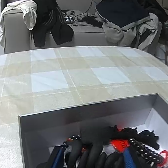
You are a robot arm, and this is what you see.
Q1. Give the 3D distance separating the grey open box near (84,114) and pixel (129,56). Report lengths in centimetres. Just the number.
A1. 38.5

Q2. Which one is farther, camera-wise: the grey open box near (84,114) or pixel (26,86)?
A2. pixel (26,86)

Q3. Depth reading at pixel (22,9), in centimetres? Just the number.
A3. 86.8

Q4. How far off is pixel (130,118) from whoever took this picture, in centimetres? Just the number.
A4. 20.7

